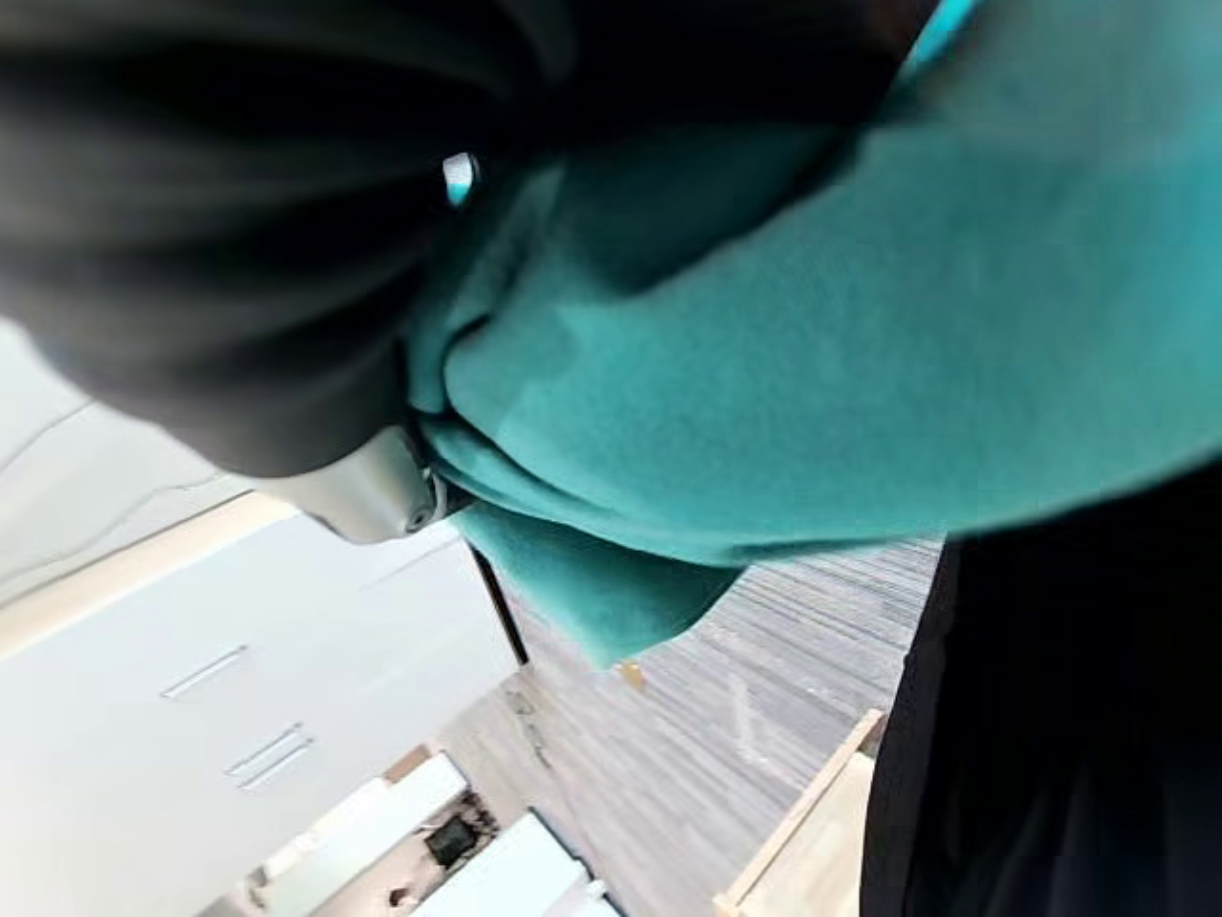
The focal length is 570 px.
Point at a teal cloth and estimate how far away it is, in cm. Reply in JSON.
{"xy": [697, 363], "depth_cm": 7.1}
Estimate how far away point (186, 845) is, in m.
1.56
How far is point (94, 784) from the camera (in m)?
1.39
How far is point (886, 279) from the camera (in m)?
0.08
